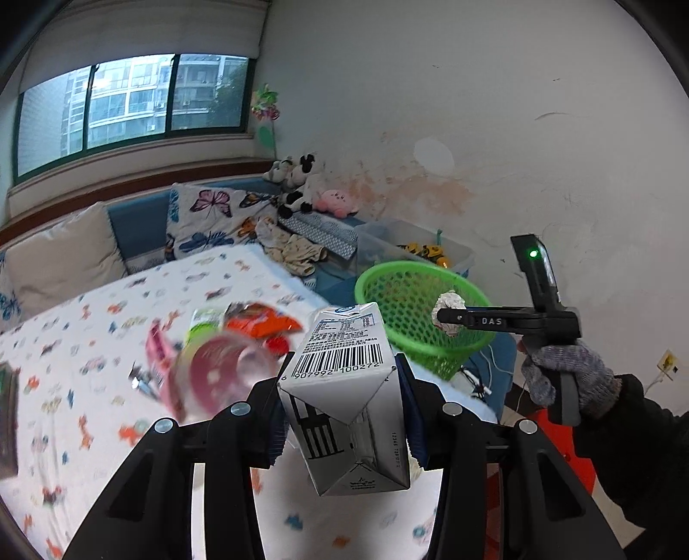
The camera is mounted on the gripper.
> Which is further off, the stiff white barcoded carton at (344, 387) or the surface at (266, 249)?
A) the stiff white barcoded carton at (344, 387) B) the surface at (266, 249)
B) the surface at (266, 249)
> Give me the range from the camera to the surface at (383, 206).
A) 199.7 centimeters B) 123.6 centimeters C) 76.5 centimeters D) 47.3 centimeters
B) 123.6 centimeters
> Can you tell how far the surface at (386, 459) is from the camera?
A) 4.5 centimeters B) 32.0 centimeters C) 16.7 centimeters D) 8.7 centimeters
D) 8.7 centimeters
> Range to the surface at (315, 440)?
A) 13.4 centimeters B) 30.1 centimeters C) 9.0 centimeters D) 20.1 centimeters
C) 9.0 centimeters
> Is the surface at (281, 302) farther from the camera than the surface at (367, 210)?
A) No B) Yes
A) No
> What distance is the surface at (472, 436) from the camera at?
A) 6.3 centimeters B) 2.1 centimeters C) 3.7 centimeters D) 1.3 centimeters
A) 6.3 centimeters
